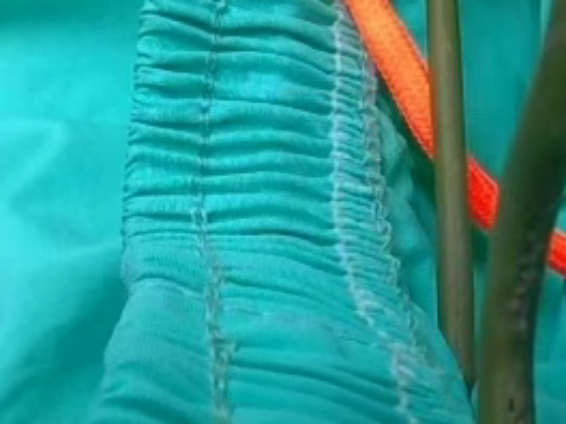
Depth check: which is nearer the camera, the spot at pixel x=144, y=354 or the spot at pixel x=78, y=219? Return JSON.
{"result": "spot at pixel x=144, y=354"}

What distance is the spot at pixel x=185, y=260 from the camera at? [m] Return JSON.
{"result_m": 0.087}

Estimate the true distance between the spot at pixel x=78, y=219 and the spot at pixel x=116, y=384. [m] Return JSON.
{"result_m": 0.033}

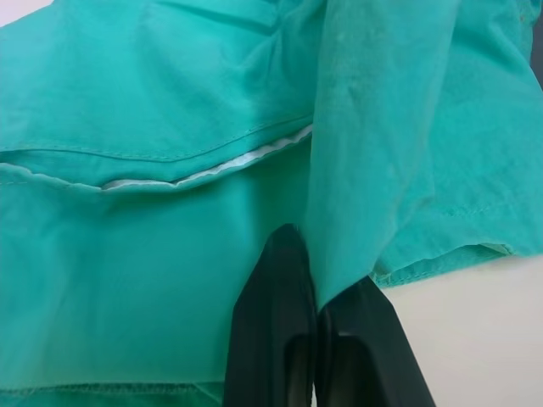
What distance is the spot at pixel x=75, y=131 from the camera at? [m] Return JSON.
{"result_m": 0.100}

Estimate the true distance between the spot at pixel x=192, y=328 and the spot at pixel x=86, y=175. [m] Return JSON.
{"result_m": 0.054}

